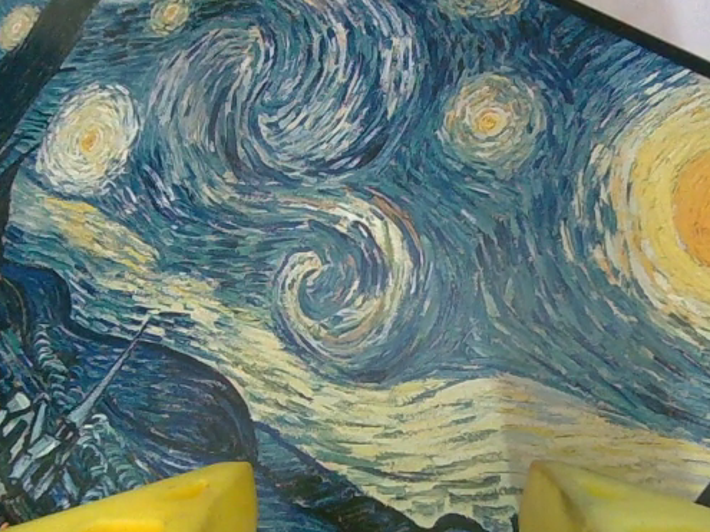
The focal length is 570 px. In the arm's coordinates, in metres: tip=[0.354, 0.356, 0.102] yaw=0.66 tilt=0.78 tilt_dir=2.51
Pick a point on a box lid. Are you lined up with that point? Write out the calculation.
Box lid: at (392, 233)
Where the gripper would land if it went straight down: (469, 473)
Error right in the picture ~ -0.025 m
Error up in the picture ~ 0.083 m
Picture right, in the arm's axes = (cos(yaw), sin(yaw)) = (cos(0.66), sin(0.66)) = (0.790, 0.613)
Picture up, in the arm's axes = (-sin(yaw), cos(yaw)) = (-0.613, 0.790)
Move = error right * picture right + error up * picture up = -0.025 * (0.790, 0.613) + 0.083 * (-0.613, 0.790) = (-0.071, 0.050) m
Goal = tip + move = (0.354, 0.356) + (-0.071, 0.050) = (0.283, 0.406) m
Distance to move = sqrt((-0.071)**2 + 0.050**2) = 0.087 m
Lined up (within 0.02 m)? 0.087 >= 0.02, so no
